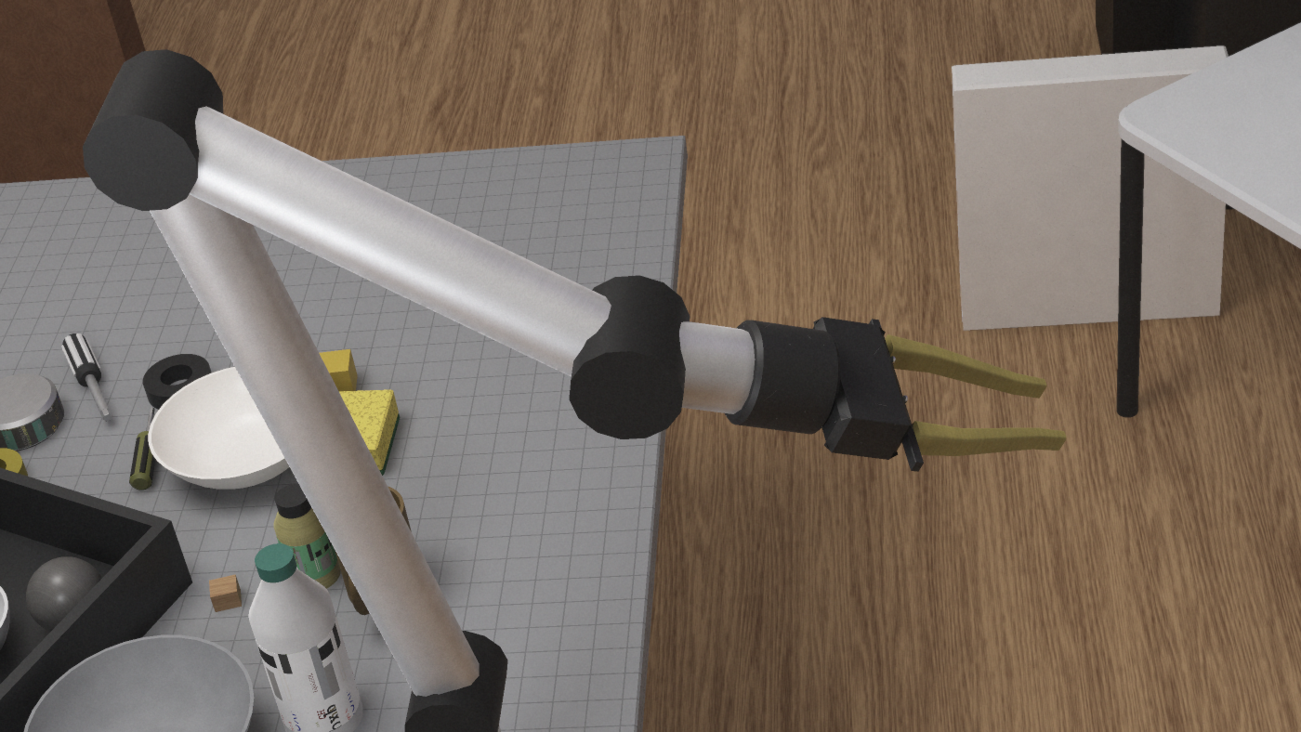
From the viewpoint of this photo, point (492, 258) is one hundred thirty centimetres away.
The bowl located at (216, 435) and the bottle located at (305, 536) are twenty-six centimetres apart.
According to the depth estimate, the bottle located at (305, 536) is one hundred eighty-seven centimetres from the camera.
